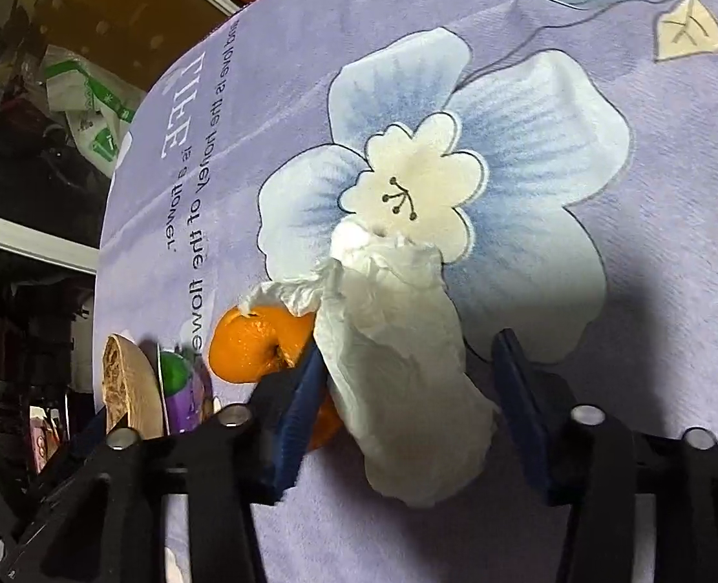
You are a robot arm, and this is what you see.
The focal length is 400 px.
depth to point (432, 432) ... 10.1cm.
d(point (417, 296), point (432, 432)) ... 4.0cm.
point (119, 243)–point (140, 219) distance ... 4.6cm.
